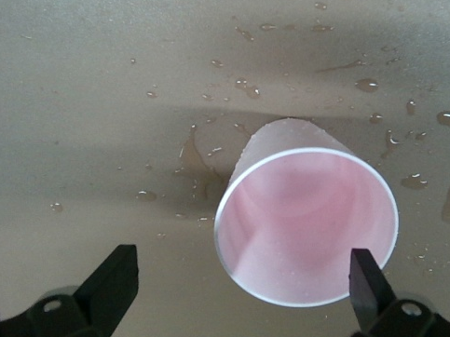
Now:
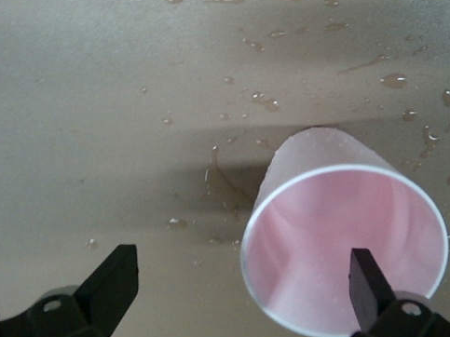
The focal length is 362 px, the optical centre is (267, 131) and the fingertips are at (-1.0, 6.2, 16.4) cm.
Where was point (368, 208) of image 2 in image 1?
[329, 197]
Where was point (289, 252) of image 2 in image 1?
[253, 228]
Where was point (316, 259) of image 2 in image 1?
[277, 237]
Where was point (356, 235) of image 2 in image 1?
[316, 221]
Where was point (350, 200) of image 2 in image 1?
[315, 187]
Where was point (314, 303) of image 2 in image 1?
[273, 275]
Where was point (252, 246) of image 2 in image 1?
[225, 215]
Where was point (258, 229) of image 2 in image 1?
[230, 203]
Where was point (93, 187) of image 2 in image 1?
[67, 150]
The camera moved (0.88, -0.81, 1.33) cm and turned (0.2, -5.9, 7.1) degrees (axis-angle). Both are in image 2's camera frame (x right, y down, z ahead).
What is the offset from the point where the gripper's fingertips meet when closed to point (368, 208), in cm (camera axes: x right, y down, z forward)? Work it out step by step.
Same point in image 1: (329, 197)
Lens distortion: small
Corrected for the turn = (329, 197) rotated by (-0.2, 5.9, -7.1) degrees = (376, 189)
Disparity in y = 189 - 208 = -19 px
Pixels from centre = 189 - 131 = 58 px
Depth = (focal length * move down - pixels from centre * move ahead) / disparity = (362 * (-0.81) - 58 * 1.33) / (-19) = (-293.22 - 77.14) / (-19) = -370.36 / (-19) = 19.5 cm
Right of the camera = (x - centre x) * depth / focal length = (368 - 267) * 19.5 / 362 = 5.4 cm
Down from the camera = (y - centre y) * depth / focal length = (208 - 131) * 19.5 / 362 = 4.1 cm
From the fingertips = (right, down, depth) - fingertips = (5.4, 4.1, 19.5) - (-1.0, 6.2, 16.4) = (6.4, -2.1, 3.1) cm
Between the fingers? no
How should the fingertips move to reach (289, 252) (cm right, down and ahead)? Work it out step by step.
Same point in image 1: (253, 228)
Lens distortion: small
Corrected for the turn = (253, 228) rotated by (-0.2, 5.9, -7.1) degrees = (302, 228)
Disparity in y = 228 - 252 = -24 px
Pixels from centre = 228 - 131 = 97 px
Depth = (focal length * move down - pixels from centre * move ahead) / disparity = (362 * (-0.81) - 97 * 1.33) / (-24) = (-293.22 - 129.01) / (-24) = -422.23 / (-24) = 17.6 cm
Right of the camera = (x - centre x) * depth / focal length = (289 - 267) * 17.6 / 362 = 1.1 cm
Down from the camera = (y - centre y) * depth / focal length = (252 - 131) * 17.6 / 362 = 5.9 cm
From the fingertips = (right, down, depth) - fingertips = (1.1, 5.9, 17.6) - (-1.0, 6.2, 16.4) = (2.1, -0.3, 1.2) cm
Between the fingers? maybe
